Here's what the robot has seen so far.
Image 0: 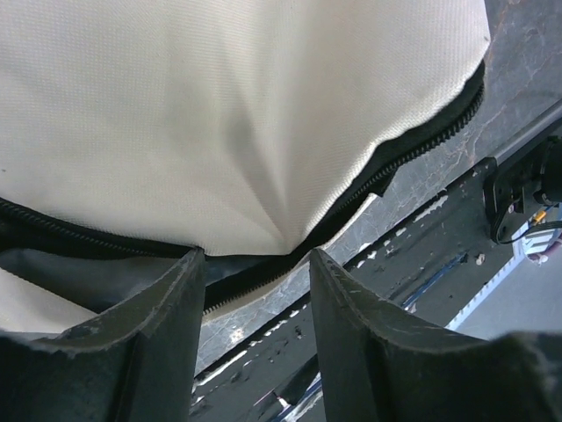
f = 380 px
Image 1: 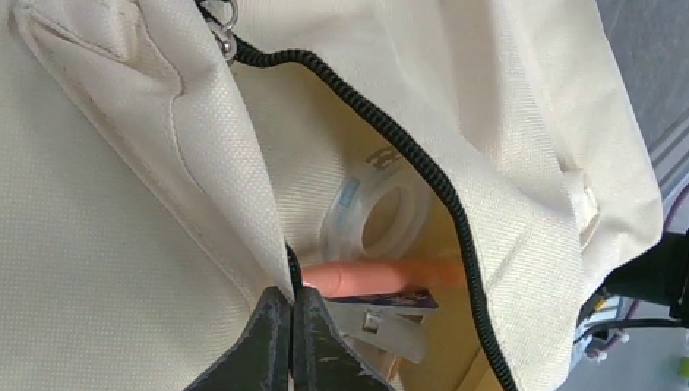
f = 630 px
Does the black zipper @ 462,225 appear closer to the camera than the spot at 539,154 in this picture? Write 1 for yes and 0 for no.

1

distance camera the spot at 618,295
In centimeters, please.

56.3

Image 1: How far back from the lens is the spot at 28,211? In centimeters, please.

15.7

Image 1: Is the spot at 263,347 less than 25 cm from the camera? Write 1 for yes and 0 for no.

1

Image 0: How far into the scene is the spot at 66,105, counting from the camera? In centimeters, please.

13.5

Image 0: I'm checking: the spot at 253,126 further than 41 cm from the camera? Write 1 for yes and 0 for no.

0

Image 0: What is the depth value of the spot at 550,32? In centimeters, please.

38.0

